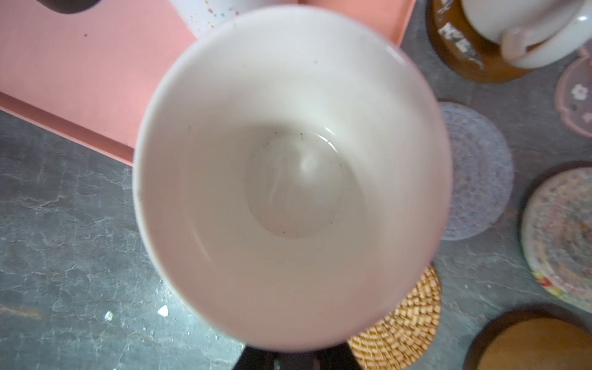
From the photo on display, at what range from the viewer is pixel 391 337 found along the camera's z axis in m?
0.167

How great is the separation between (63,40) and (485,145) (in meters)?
0.376

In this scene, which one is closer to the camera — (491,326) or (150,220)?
(150,220)

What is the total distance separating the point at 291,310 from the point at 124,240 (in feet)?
0.616

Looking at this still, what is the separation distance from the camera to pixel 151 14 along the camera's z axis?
18.6 centimetres

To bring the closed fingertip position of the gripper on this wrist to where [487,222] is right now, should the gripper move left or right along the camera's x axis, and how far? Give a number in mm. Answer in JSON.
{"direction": "right", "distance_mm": 157}

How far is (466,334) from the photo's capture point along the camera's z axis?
170 millimetres

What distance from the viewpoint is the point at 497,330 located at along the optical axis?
0.531ft

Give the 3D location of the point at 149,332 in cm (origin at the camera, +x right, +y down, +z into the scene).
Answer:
(-12.2, 12.2, 17.8)

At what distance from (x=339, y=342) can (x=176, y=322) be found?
0.181 meters

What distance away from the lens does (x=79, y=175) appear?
0.186m

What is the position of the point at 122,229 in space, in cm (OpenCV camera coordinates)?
(-14.8, 4.1, 18.3)

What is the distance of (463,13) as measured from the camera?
167mm

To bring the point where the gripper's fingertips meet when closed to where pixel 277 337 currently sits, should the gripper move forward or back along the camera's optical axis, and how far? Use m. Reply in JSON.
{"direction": "back", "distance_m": 0.038}

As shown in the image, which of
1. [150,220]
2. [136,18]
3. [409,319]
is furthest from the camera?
[136,18]

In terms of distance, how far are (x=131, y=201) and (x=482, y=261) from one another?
30.2 centimetres

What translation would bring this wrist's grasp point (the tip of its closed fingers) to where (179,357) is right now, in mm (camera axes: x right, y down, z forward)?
(-94, 90, 82)

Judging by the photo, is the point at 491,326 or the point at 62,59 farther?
the point at 62,59

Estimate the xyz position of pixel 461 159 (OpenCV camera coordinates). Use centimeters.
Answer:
(13.7, -1.5, 16.9)

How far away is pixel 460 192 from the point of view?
0.167 metres

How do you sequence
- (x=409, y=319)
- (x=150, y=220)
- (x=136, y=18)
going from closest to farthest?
(x=150, y=220) < (x=409, y=319) < (x=136, y=18)

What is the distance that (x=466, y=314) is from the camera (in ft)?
0.558

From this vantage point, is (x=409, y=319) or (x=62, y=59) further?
(x=62, y=59)

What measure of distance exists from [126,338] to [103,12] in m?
0.271

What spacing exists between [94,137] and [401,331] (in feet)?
0.985

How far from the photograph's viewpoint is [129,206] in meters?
0.183

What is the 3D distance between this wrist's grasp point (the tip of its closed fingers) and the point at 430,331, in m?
0.146
